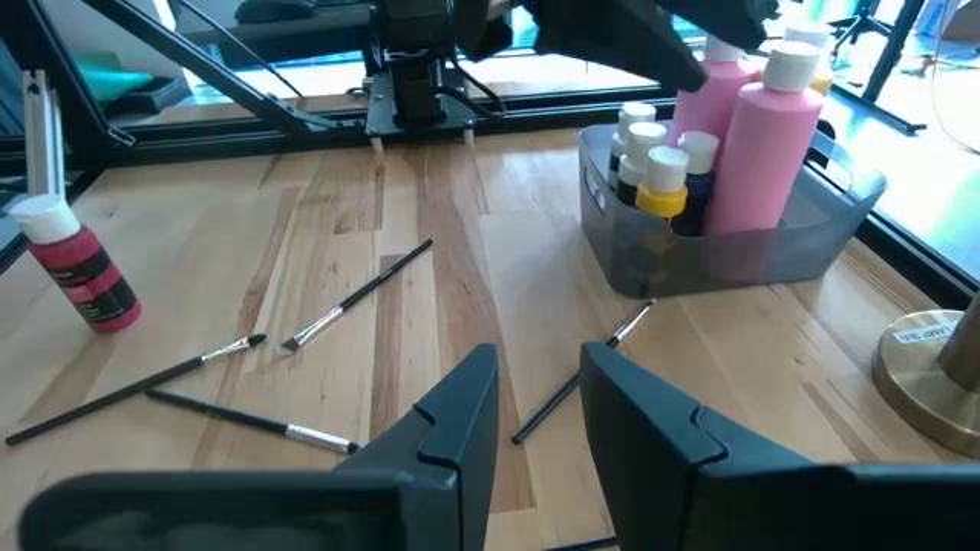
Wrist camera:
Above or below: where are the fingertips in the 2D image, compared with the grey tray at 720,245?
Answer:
The fingertips appear below the grey tray at 720,245 in the 2D image.
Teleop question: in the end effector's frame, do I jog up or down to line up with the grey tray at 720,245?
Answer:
In the end effector's frame, the vertical direction toward the grey tray at 720,245 is down.
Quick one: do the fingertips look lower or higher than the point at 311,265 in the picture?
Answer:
The fingertips are lower in the picture.
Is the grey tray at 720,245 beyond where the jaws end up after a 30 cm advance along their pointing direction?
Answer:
Nope.
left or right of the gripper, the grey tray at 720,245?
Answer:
Hmm, right.
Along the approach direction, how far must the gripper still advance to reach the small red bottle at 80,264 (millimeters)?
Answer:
207 mm or so.
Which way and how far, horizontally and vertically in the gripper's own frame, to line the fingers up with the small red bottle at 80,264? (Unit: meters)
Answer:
Go 0.286 m to the left and 0.050 m down.
